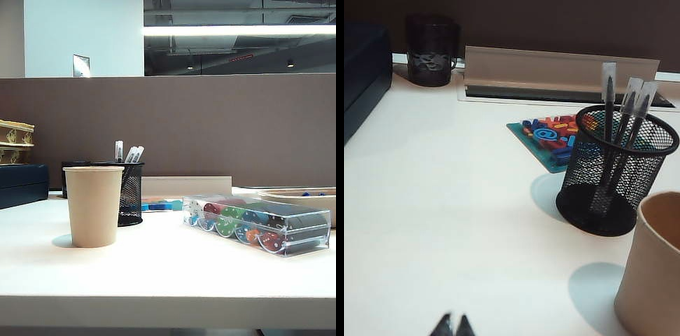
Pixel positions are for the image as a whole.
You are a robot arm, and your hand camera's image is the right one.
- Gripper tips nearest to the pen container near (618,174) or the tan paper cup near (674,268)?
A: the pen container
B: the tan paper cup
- B
